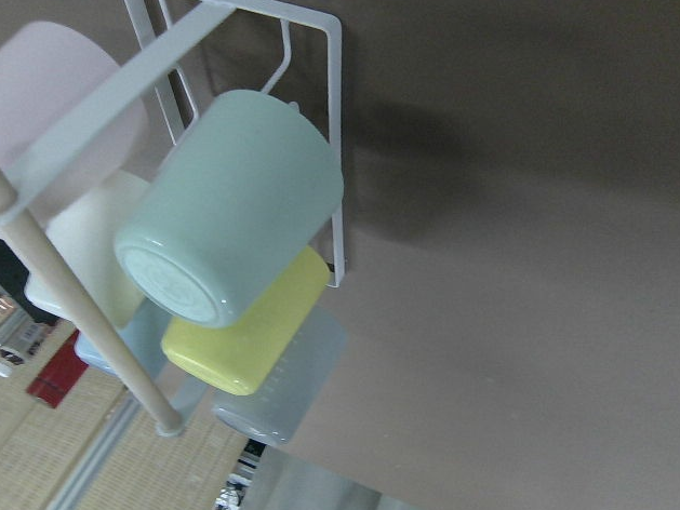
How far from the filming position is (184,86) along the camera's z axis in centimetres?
34.7

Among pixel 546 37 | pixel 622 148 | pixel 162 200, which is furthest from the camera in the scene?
pixel 622 148

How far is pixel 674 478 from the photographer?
1.554 ft

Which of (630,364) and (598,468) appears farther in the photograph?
(598,468)

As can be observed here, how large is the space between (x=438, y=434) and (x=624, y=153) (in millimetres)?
450

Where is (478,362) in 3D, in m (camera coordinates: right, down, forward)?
(0.126, 0.098, 0.457)

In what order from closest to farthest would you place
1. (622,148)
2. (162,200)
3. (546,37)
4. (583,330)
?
(162,200), (546,37), (622,148), (583,330)

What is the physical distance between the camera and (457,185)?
12.42 inches

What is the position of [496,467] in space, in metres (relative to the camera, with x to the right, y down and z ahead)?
(0.194, 0.263, 0.619)

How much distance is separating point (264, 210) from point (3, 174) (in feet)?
0.304

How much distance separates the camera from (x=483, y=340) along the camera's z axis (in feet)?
1.403

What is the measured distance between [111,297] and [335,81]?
17.6cm

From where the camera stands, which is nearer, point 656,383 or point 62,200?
point 62,200

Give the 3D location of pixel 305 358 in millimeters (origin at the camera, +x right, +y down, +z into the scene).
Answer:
(-22, 67, 323)

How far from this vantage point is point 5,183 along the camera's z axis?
178 mm

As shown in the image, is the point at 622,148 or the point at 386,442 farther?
the point at 386,442

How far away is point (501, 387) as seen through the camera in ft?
1.554

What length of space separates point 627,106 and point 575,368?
0.790 feet

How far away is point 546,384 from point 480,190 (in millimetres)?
220

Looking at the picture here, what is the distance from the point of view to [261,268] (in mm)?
202

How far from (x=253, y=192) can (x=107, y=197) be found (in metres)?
0.131

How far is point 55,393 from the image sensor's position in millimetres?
941

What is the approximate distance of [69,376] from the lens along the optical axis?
95.9 centimetres
